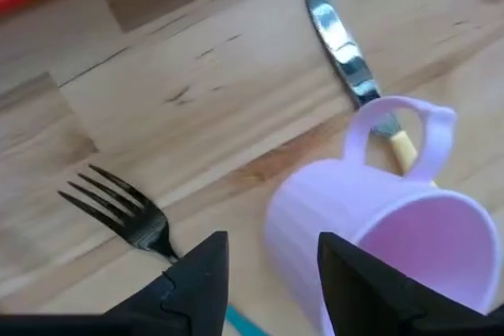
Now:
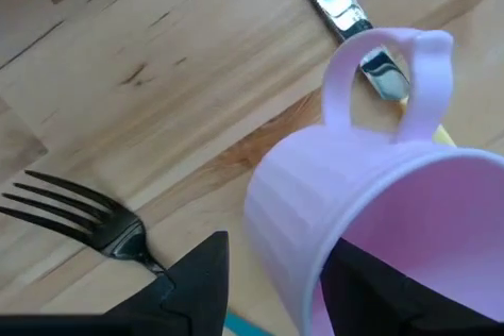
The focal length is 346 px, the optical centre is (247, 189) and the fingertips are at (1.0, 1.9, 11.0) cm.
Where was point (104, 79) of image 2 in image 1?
[153, 96]
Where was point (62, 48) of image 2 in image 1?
[123, 68]
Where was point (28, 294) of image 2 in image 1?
[61, 273]
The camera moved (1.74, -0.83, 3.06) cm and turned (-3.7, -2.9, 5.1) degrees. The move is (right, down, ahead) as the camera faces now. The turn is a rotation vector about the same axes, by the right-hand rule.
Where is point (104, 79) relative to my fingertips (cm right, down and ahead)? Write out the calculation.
In image 1: (153, 96)
Lens distortion: small
Corrected for the turn = (153, 96) rotated by (3.7, 2.9, -5.1) degrees = (161, 81)
Parallax in x = 161 − 104 = 57 px
Pixels from centre = 161 − 247 = -86 px
Depth = (focal length × move right − pixels from centre × move ahead) / parallax = (346 × 1.74 − (-86) × 3.06) / 57 = (602.04 − (-263.16)) / 57 = 865.2 / 57 = 15.2 cm
Right of the camera = (x − centre x) × depth / focal length = (104 − 247) × 15.2 / 346 = -6.3 cm
Down from the camera = (y − centre y) × depth / focal length = (79 − 189) × 15.2 / 346 = -4.8 cm
From the fingertips = (right, down, depth) − fingertips = (-6.3, -4.8, 15.2) − (1.0, 1.9, 11.0) = (-7.3, -6.7, 4.2) cm
Would closing now pinch that exact spot? no
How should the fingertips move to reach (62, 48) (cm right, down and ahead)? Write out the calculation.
In image 1: (123, 68)
Lens distortion: small
Corrected for the turn = (123, 68) rotated by (3.7, 2.9, -5.1) degrees = (128, 56)
Parallax in x = 128 − 62 = 66 px
Pixels from centre = 128 − 247 = -119 px
Depth = (focal length × move right − pixels from centre × move ahead) / parallax = (346 × 1.74 − (-119) × 3.06) / 66 = (602.04 − (-364.14)) / 66 = 966.18 / 66 = 14.6 cm
Right of the camera ≈ -7.9 cm
Down from the camera ≈ -6.1 cm
From the fingertips = (right, down, depth) − fingertips = (-7.9, -6.1, 14.6) − (1.0, 1.9, 11.0) = (-8.9, -8.0, 3.6) cm
Would closing now pinch that exact spot? no
